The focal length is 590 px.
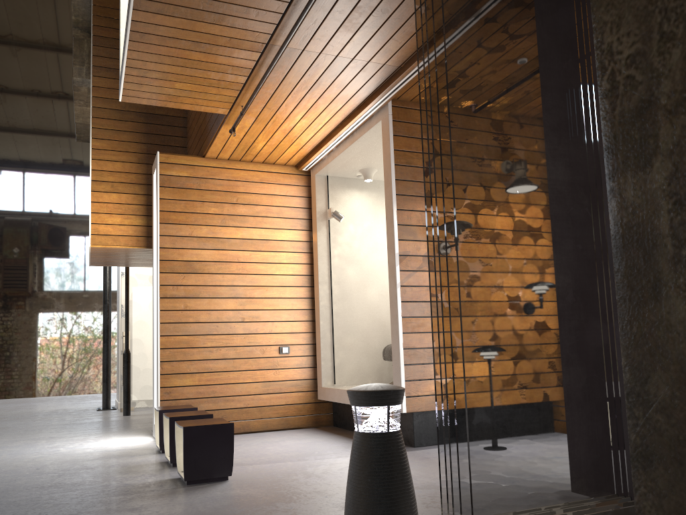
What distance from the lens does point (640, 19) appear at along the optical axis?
0.65 m

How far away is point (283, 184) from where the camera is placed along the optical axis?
6.97 metres

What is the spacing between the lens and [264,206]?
684cm

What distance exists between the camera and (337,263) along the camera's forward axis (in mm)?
6920

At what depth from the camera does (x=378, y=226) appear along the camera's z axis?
7191 mm

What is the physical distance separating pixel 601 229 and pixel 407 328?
2.48 metres

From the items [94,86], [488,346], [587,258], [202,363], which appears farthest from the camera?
[94,86]

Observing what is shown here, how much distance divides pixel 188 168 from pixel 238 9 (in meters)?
2.96

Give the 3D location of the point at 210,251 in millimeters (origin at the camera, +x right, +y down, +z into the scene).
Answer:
(-1458, -390, 6539)

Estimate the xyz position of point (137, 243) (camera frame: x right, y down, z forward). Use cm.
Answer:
(-255, -54, 738)

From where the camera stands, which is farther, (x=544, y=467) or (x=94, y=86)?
(x=94, y=86)

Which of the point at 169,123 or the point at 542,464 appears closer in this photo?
the point at 542,464

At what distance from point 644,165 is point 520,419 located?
1965mm

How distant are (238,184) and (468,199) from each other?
4.68 meters

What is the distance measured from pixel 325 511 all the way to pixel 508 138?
6.91 ft

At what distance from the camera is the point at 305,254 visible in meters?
6.97

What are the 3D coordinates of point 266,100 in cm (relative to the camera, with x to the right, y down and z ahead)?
(-67, -164, 520)

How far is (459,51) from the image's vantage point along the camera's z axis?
254cm

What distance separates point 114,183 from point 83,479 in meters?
4.18

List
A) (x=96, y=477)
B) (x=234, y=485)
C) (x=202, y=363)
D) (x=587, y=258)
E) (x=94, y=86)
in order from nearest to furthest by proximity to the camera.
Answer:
(x=587, y=258) → (x=234, y=485) → (x=96, y=477) → (x=202, y=363) → (x=94, y=86)

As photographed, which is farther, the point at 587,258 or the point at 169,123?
the point at 169,123

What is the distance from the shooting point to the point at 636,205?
656mm

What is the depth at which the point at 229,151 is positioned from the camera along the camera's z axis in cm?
648
